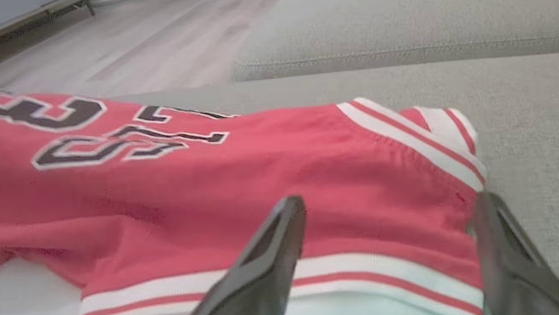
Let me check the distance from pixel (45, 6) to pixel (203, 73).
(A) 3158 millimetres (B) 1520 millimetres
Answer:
(B)
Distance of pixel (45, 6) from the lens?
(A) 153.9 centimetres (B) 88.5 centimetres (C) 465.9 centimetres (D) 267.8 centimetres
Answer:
(D)
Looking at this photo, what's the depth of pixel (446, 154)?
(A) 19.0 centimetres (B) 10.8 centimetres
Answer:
(A)
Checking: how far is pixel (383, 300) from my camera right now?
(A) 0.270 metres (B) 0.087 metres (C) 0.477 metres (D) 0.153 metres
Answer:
(D)
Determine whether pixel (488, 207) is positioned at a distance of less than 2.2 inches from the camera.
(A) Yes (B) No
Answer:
(B)
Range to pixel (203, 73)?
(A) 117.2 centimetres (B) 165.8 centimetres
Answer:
(B)
